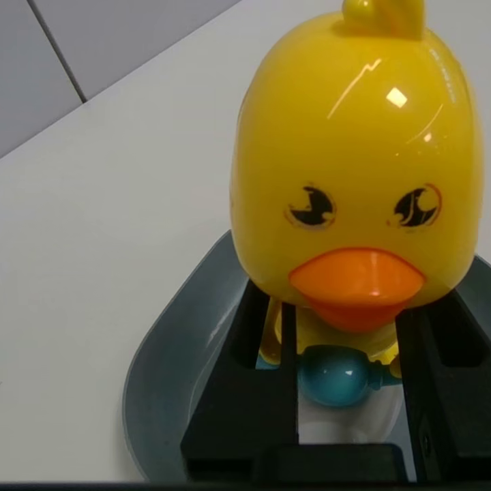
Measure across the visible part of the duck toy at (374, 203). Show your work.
Physical size ≈ 4.9 cm
Opposite edges: (230, 203), (480, 203)
Size in the image = 480 - 230 = 250 px
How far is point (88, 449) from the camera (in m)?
0.173
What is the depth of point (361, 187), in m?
0.076
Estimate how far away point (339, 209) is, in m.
0.078
